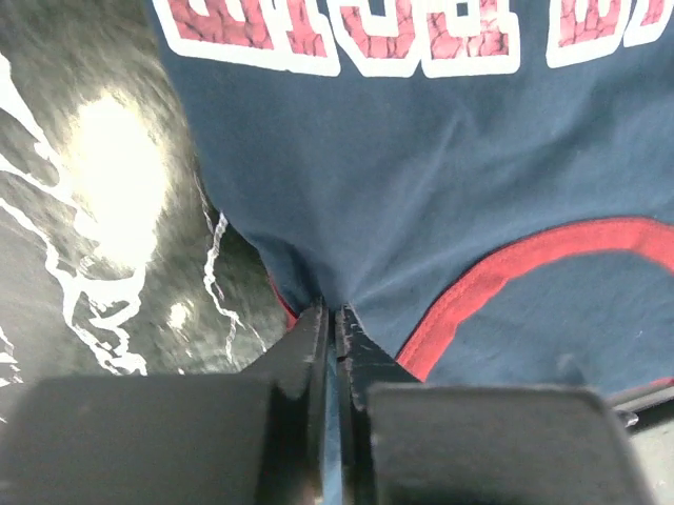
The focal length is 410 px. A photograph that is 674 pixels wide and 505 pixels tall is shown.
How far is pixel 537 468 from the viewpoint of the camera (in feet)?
0.099

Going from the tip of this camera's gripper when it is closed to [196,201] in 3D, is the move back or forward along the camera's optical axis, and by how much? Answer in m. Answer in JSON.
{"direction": "back", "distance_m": 0.021}

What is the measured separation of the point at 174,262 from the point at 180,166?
0.105 feet

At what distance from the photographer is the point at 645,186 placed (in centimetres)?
16.9

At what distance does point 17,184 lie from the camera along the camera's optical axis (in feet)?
0.373

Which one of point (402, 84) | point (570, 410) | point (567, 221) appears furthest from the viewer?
point (567, 221)

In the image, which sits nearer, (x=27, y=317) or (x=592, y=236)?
(x=27, y=317)

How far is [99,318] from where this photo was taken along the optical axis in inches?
5.34

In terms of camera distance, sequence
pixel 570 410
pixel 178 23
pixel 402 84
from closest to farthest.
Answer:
pixel 570 410 < pixel 178 23 < pixel 402 84

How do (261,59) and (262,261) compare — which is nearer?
(261,59)

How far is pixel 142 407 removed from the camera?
33mm

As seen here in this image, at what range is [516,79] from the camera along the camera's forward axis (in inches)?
5.11

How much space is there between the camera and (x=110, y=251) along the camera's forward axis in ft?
0.419

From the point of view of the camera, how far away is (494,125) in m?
0.137

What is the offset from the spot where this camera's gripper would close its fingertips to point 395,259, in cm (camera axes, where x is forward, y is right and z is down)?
(0.1, 2.3, -1.8)

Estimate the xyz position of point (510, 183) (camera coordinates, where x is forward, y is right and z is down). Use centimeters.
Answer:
(15.1, 6.3, -2.7)

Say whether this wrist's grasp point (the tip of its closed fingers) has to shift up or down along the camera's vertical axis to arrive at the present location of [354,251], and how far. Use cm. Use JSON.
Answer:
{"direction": "up", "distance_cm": 2.1}

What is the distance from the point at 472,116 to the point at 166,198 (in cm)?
10.1

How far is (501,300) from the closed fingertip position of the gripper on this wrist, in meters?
0.079

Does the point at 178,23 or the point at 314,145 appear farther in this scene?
the point at 314,145

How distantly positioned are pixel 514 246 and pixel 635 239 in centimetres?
6.3

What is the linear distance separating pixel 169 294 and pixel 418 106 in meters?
0.103

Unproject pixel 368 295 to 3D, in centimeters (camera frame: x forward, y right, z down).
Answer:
(15.2, 1.1, 1.4)

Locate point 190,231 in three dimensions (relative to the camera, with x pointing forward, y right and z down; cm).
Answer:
(13.2, -4.8, -0.8)

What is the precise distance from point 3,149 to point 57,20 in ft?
0.122

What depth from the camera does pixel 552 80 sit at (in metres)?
0.133

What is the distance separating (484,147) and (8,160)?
0.471 ft
